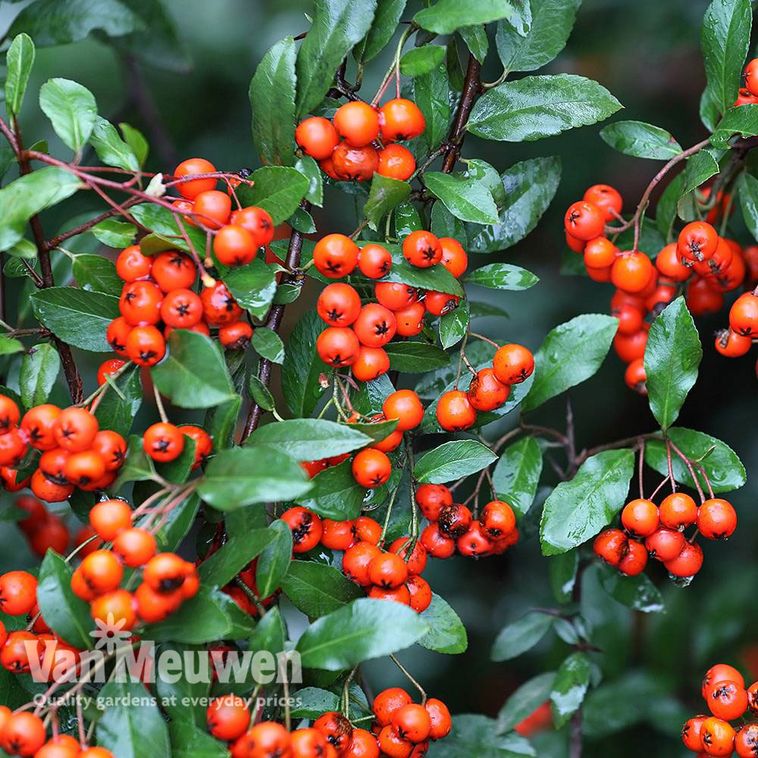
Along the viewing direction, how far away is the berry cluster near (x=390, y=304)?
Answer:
about 0.263 m
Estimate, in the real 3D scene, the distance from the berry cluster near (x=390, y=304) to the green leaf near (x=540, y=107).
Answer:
about 0.051 m
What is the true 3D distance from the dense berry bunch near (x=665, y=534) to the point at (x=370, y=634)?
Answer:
about 0.068 m
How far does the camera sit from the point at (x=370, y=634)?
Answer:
about 0.239 m
